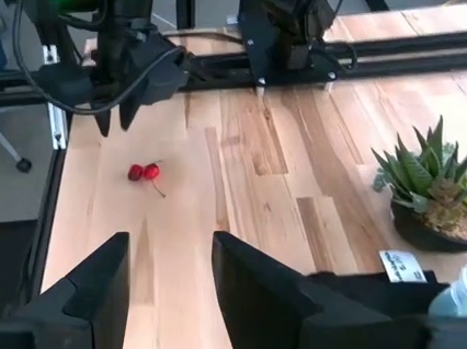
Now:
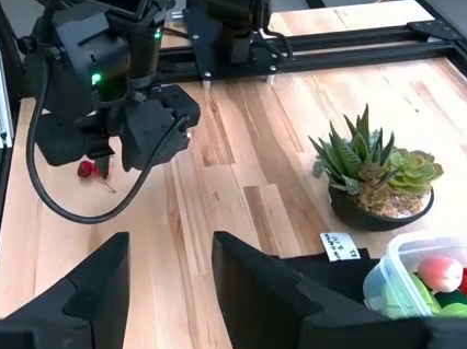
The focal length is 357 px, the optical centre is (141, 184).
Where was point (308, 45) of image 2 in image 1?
[372, 51]
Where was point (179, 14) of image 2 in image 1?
[234, 20]
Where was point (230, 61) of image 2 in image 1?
[286, 68]
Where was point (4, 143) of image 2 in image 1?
[59, 145]
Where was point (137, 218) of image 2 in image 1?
[186, 224]
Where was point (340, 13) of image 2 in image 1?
[409, 17]
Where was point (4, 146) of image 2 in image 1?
[59, 147]
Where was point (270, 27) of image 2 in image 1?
[329, 32]
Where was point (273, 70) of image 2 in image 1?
[332, 77]
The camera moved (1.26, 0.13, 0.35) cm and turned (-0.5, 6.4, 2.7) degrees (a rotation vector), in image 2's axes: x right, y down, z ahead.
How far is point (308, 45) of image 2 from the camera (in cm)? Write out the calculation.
In image 1: (372, 51)
Lens distortion: small
With the camera's turn undone = (372, 51) rotated by (0.5, -6.4, -2.7) degrees = (314, 46)
Disparity in x = 314 - 308 = 6 px, too small to triangulate
Estimated depth: about 62.7 cm
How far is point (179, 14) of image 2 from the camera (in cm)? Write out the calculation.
In image 1: (234, 20)
Lens distortion: small
With the camera's turn undone = (234, 20) rotated by (0.5, -6.4, -2.7) degrees = (185, 17)
Disparity in x = 185 - 179 = 6 px, too small to triangulate
Estimated depth: about 69.2 cm
